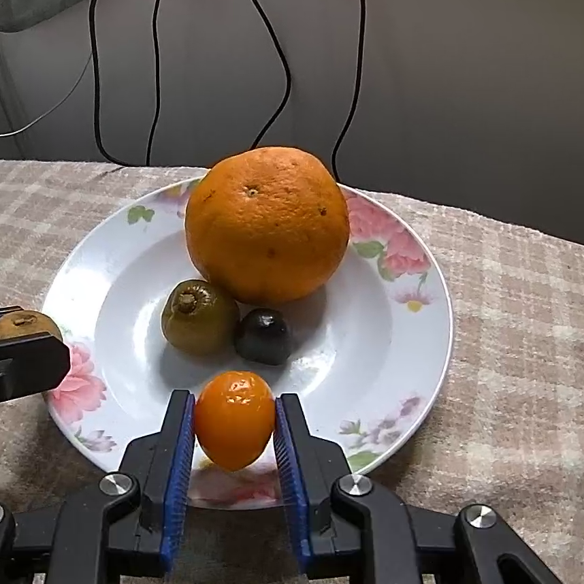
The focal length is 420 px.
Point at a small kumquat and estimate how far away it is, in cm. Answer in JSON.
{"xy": [234, 429], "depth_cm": 10.8}
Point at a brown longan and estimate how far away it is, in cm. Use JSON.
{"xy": [22, 327], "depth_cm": 12.6}
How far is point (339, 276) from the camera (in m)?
0.20
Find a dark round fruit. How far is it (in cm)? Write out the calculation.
Pixel: (261, 334)
Edges: (236, 329), (290, 343)
Apparent size = sqrt((290 - 236)^2 + (343 - 329)^2) = 56 px
Physical size: about 2.3 cm
Depth = focal length * physical size / apparent size = 420 * 2.3 / 56 = 17.2 cm
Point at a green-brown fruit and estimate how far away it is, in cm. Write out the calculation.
Pixel: (199, 317)
Edges: (163, 310), (236, 326)
Apparent size = sqrt((236 - 163)^2 + (326 - 310)^2) = 75 px
Physical size: about 3.1 cm
Depth = focal length * physical size / apparent size = 420 * 3.1 / 75 = 17.4 cm
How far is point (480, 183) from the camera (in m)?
0.34
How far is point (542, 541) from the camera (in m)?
0.11
